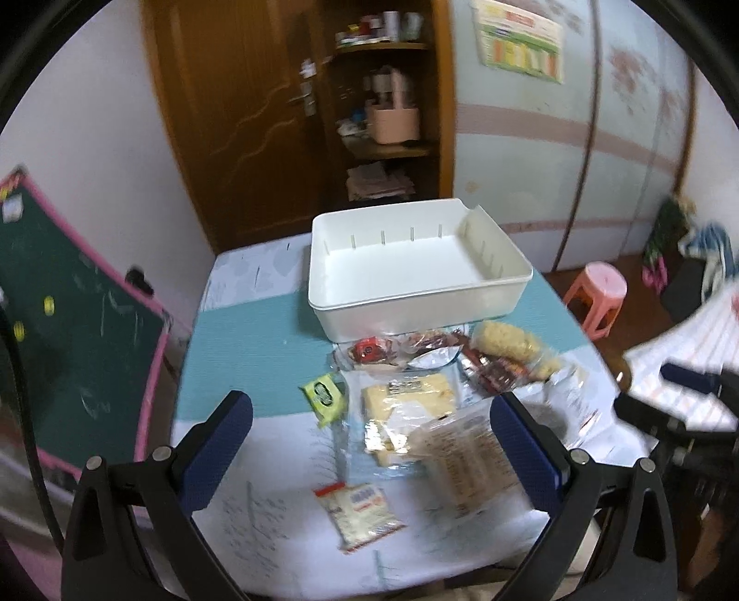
I want to know how far the small green sachet @ x=324, y=395 is from the little red-edged packet @ x=360, y=513. Give it in inches. Digits only.
Answer: 5.9
Determine whether the little red-edged packet @ x=360, y=513 is positioned farther from the camera than the surface at x=447, y=86.
Answer: No.
What's the range from the camera to the small green sachet @ x=324, y=395 in inches? Digits only.
Answer: 13.2
What distance is the surface at x=387, y=229 from the camera at in inches? Digits only.
Answer: 20.9
For my depth test, please say which of the surface at x=275, y=484 and the surface at x=533, y=334 is the farther object.
Answer: surface at x=533, y=334
What distance separates the surface at x=233, y=248 from the camera in inches? Digits only.
Answer: 65.4
